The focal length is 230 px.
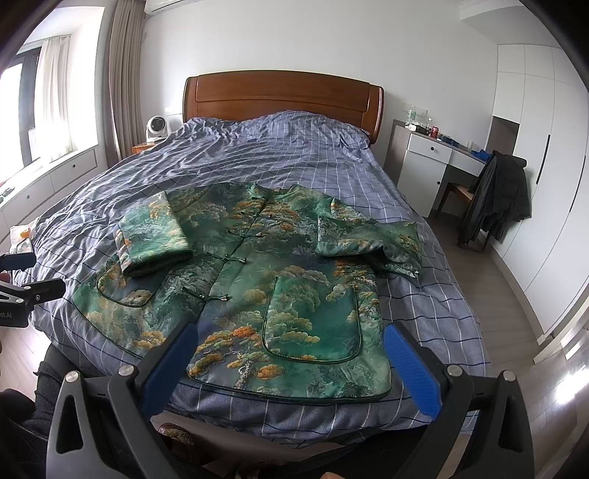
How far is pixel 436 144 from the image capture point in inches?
55.09

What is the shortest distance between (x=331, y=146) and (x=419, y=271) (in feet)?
4.173

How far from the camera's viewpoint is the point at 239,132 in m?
1.522

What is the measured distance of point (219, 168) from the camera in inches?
34.91

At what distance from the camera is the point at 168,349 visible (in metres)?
0.080

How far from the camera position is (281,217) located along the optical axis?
0.565 meters

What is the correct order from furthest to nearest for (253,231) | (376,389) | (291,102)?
(291,102) → (253,231) → (376,389)

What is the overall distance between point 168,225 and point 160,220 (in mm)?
36

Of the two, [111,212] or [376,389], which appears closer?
[376,389]

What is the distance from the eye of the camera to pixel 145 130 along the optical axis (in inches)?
79.30

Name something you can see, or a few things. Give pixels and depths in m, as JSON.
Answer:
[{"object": "bench", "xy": [461, 193], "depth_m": 1.581}]

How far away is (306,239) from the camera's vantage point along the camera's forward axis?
50.6 centimetres

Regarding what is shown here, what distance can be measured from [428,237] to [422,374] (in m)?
0.659

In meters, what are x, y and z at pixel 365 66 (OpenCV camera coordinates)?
(0.700, -1.733, 1.462)

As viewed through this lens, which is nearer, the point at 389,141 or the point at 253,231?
the point at 253,231

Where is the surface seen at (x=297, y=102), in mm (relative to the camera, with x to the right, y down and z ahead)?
(69, -1323, 1650)

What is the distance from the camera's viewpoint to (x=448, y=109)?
5.008 feet

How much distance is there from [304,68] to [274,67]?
28.5 cm
